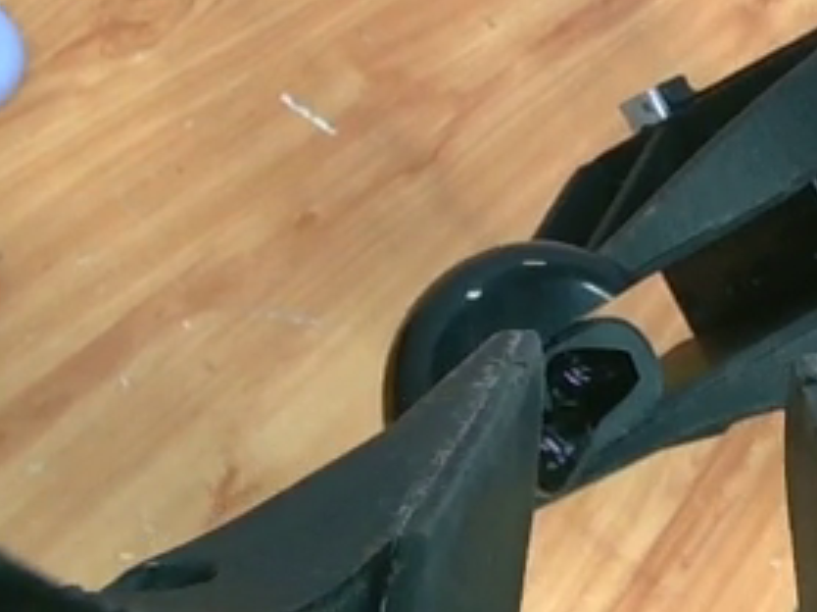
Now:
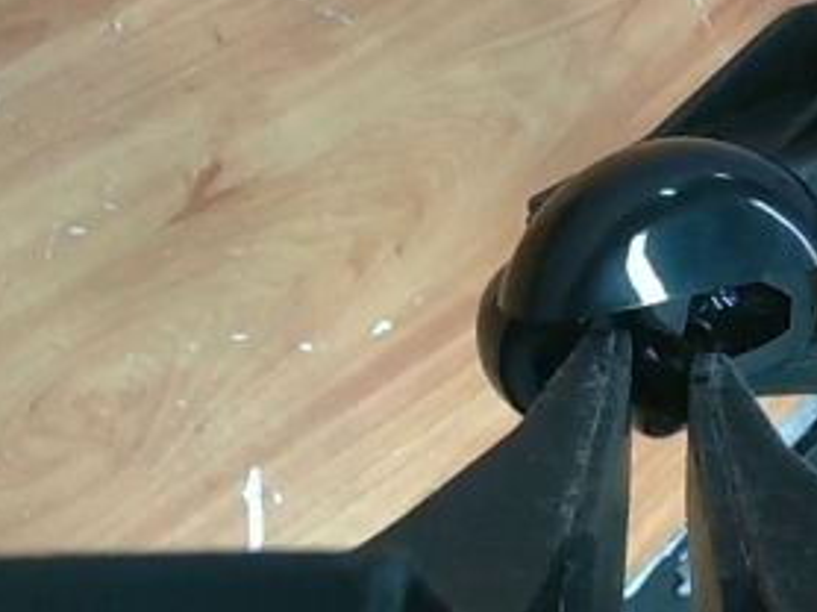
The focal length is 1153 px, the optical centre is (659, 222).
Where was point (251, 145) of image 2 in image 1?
[257, 445]
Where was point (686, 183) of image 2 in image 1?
moved
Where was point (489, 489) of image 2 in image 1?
on the gripper
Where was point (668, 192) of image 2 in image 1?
moved
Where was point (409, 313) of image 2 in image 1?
hidden
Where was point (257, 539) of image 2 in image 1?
out of view
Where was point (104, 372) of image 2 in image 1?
out of view
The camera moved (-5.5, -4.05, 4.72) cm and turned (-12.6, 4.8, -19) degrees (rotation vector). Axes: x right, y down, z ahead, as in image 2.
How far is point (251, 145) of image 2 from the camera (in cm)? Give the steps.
Same point in image 1: (257, 445)
Lens distortion: small
With the camera's turn undone = (257, 445) rotated by (12.6, -4.8, 19) degrees = (138, 34)
Shift in x = 138 - 251 = -113 px
Pixels from centre = 138 - 659 = -521 px
Depth = (focal length * move right - pixels from centre * move ahead) / shift = (1153 * (-5.5) - (-521) * 4.72) / (-113) = (-6341.5 - (-2459.12)) / (-113) = -3882.38 / (-113) = 34.4 cm
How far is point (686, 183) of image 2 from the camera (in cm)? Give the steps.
Same point in image 1: it moved, so can't triangulate
Depth by eye ≈ 14.2 cm
